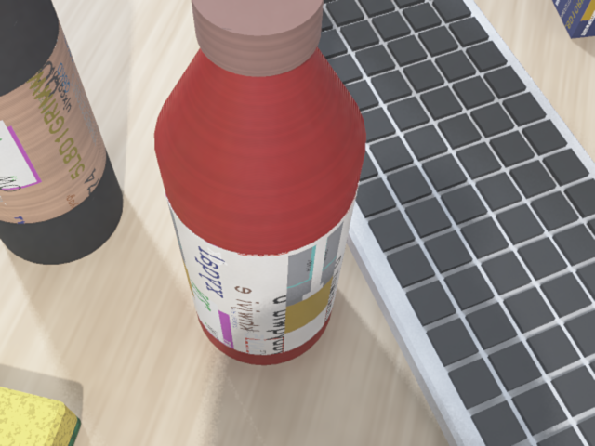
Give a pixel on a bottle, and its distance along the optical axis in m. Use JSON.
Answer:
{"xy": [260, 176], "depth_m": 0.176}

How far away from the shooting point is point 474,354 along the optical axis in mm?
286

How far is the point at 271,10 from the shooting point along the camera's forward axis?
0.148 metres

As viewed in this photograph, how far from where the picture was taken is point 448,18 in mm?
376

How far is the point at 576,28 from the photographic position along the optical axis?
38.6 cm

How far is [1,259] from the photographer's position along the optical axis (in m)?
0.315

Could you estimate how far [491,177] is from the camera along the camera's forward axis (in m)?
0.326

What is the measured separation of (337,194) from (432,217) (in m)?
0.135

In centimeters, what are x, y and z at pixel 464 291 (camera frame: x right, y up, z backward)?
(7.2, -3.0, -29.7)

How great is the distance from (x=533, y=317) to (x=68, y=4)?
0.999ft

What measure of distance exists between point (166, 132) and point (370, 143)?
0.166m

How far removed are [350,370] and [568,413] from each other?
0.090 m

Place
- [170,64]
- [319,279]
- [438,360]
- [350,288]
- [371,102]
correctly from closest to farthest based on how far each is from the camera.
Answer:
[319,279] < [438,360] < [350,288] < [371,102] < [170,64]

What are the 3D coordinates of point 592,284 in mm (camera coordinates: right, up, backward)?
(130, -27, -300)

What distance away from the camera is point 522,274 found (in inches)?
11.87

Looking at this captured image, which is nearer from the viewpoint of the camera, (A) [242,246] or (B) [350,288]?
(A) [242,246]

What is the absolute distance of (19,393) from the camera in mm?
259

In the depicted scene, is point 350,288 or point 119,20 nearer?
point 350,288
